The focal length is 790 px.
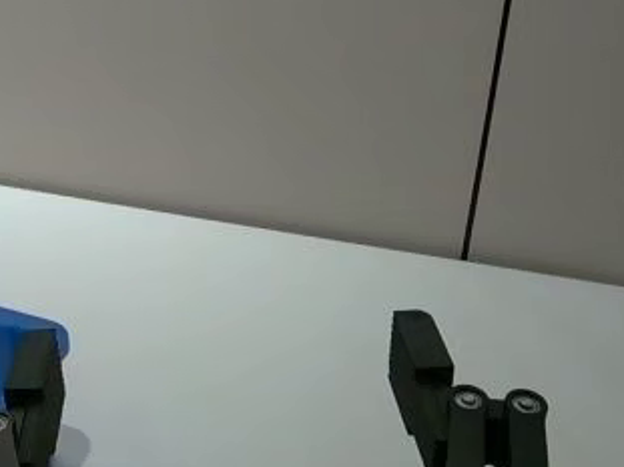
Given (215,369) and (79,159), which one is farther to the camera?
(79,159)

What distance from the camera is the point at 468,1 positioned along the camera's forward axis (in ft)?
1.703

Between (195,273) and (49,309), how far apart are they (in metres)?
0.105

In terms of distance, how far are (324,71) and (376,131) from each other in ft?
0.190

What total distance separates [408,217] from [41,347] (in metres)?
0.468

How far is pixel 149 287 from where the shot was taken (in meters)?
0.536

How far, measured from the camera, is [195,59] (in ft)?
1.860

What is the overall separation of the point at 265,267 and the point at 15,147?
0.239 metres

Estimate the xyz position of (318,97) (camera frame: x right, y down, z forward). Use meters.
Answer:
(0.004, -0.099, 0.569)

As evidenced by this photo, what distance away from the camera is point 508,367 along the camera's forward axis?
506 millimetres

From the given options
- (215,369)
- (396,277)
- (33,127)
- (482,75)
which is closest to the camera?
(215,369)

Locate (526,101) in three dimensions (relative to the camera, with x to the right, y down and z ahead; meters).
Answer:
(0.143, -0.090, 0.547)

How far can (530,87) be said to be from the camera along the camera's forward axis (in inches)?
21.34

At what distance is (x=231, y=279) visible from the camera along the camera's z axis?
553mm

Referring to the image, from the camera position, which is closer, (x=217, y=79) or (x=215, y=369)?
(x=215, y=369)

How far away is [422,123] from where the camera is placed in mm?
567

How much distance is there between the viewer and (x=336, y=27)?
0.540m

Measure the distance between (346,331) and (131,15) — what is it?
0.891 ft

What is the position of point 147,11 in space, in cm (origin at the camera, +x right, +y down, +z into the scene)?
(-11.9, -16.2, 55.4)

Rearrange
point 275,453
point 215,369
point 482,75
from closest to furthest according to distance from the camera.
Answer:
point 275,453
point 215,369
point 482,75

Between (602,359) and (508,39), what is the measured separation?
20.9 cm

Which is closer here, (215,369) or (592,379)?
(215,369)

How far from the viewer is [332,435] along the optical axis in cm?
43.7
